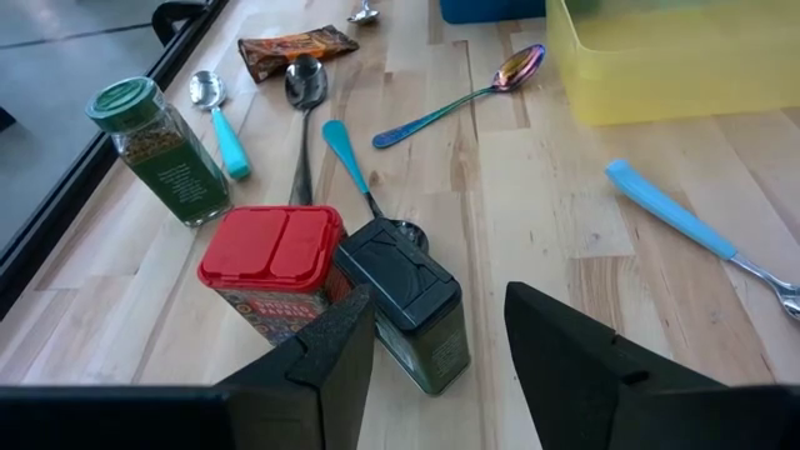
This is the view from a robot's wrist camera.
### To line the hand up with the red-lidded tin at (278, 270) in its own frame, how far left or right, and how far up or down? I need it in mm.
66 mm left / 24 mm down.

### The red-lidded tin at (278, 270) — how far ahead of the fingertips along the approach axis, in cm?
6.7 cm.

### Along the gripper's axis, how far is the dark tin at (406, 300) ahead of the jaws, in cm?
4.4 cm.

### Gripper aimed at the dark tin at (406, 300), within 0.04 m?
Yes.

